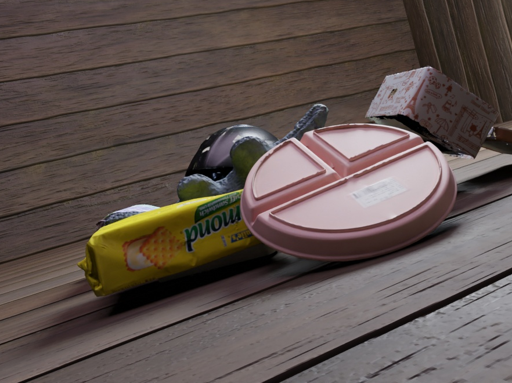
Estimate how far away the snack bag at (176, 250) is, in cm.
63.2
